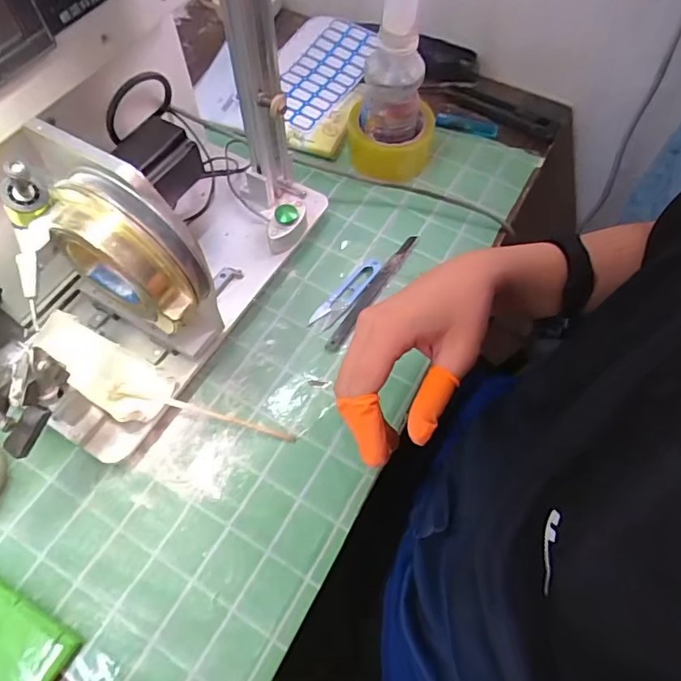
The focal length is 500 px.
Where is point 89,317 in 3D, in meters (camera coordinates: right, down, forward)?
(-0.238, -0.022, 0.477)

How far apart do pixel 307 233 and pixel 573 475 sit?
1.177 ft

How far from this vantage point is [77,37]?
36.1 cm

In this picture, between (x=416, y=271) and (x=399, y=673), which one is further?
(x=416, y=271)

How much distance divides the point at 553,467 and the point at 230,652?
272 millimetres

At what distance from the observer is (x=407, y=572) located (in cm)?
46.4

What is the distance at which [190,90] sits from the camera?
0.581m

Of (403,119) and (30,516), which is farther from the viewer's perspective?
(403,119)

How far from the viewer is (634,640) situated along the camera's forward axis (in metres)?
0.202

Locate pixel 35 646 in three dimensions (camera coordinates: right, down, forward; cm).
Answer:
(-22.4, 22.4, 36.8)

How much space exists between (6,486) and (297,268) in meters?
0.327

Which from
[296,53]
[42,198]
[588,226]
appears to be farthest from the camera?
[588,226]

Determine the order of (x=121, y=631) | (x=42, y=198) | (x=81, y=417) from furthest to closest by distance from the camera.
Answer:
(x=81, y=417) > (x=121, y=631) > (x=42, y=198)

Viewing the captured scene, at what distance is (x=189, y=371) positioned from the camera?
45.9 cm

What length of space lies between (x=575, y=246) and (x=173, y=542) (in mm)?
414

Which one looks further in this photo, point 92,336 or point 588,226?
point 588,226

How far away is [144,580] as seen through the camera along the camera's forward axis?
0.397 m

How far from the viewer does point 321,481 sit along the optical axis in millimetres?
435

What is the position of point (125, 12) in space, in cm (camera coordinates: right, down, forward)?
(-16.3, -24.8, 37.9)

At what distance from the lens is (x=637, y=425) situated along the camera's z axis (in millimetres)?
259

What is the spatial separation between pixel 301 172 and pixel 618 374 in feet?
1.341

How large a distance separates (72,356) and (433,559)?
1.230 feet

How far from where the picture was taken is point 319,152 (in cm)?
60.7
